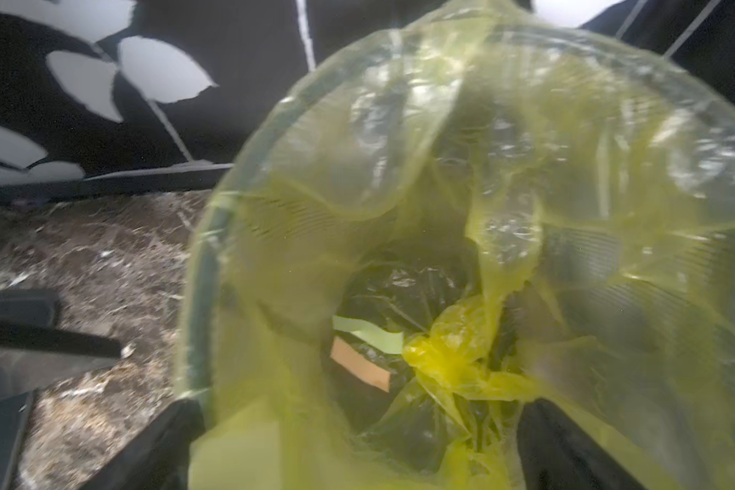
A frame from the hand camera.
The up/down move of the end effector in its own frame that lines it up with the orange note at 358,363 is 19 cm down.
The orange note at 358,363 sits 26 cm from the gripper's fingertips.
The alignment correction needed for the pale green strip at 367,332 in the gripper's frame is 1 cm right and 17 cm down.
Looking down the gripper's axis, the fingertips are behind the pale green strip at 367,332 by 20 cm.
